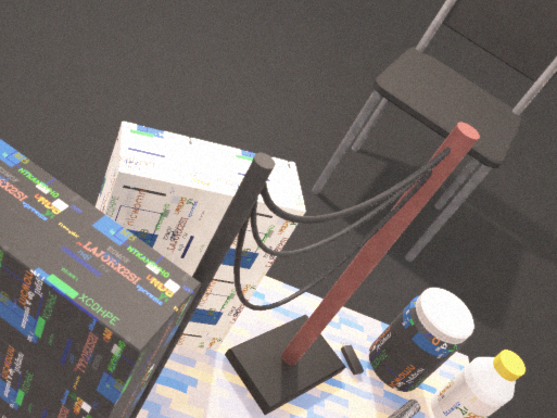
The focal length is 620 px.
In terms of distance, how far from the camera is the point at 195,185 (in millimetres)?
495

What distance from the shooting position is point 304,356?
2.277 feet

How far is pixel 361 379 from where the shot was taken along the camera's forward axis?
0.725 meters

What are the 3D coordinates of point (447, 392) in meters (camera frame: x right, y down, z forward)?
(0.192, 0.208, 0.719)

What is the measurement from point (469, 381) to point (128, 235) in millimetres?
497

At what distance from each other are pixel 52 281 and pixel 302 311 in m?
0.502

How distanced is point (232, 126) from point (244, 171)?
168.6cm

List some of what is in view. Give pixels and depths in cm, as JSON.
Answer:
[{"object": "bottle", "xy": [477, 392], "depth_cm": 68.3}, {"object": "jar", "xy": [420, 339], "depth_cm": 67.5}, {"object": "plug", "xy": [351, 358], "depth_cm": 73.0}]

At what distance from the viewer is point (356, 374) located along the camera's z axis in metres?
0.725

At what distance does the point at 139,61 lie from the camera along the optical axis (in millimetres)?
2238

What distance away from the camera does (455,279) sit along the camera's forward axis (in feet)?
6.912

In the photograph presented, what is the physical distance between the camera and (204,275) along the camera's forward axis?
375mm

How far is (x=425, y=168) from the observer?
0.482m

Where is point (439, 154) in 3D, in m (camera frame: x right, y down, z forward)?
(0.123, -0.042, 0.484)
